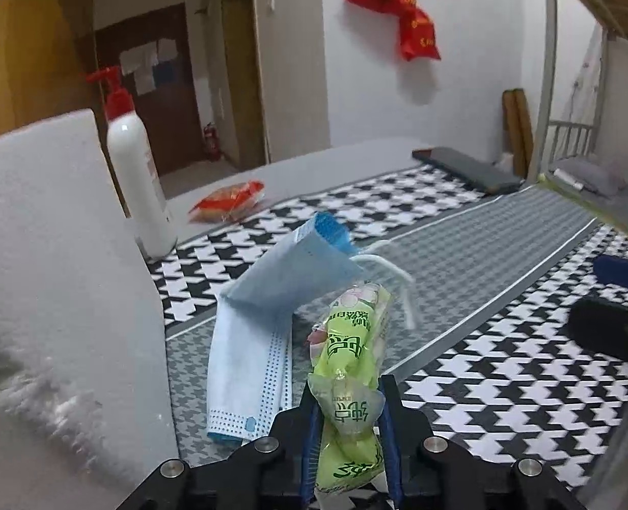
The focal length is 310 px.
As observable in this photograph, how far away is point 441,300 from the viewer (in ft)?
0.649

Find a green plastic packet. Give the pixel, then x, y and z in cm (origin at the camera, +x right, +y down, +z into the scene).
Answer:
[352,372], at (1.2, 3.8, 9.7)

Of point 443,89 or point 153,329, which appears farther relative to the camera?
point 443,89

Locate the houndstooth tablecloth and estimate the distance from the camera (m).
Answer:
(500, 398), 0.131 m

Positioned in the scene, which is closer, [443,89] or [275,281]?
[275,281]

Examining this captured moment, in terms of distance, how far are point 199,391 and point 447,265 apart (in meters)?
0.196

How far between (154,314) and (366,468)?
16.9cm

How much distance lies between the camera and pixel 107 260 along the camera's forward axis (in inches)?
5.56

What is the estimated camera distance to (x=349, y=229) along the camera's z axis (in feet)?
0.929

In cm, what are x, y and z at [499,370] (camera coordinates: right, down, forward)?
(10.4, 6.2, 14.5)

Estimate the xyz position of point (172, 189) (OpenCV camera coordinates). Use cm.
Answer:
(-140.4, -68.4, 285.5)

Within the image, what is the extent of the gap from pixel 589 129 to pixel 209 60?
11.165ft

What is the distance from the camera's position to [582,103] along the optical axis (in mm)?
1303

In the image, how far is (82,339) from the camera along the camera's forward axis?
0.091 m

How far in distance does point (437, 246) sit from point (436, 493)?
0.219 m

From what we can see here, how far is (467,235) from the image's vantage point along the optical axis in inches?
10.25

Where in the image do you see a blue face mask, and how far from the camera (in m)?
(266, 327), 0.177 m

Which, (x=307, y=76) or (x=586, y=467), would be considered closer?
(x=586, y=467)

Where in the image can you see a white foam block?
(36, 306)

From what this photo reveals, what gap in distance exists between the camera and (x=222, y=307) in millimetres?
169

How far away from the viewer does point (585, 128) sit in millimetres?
1170

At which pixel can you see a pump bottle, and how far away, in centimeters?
[136,184], 24.8 centimeters
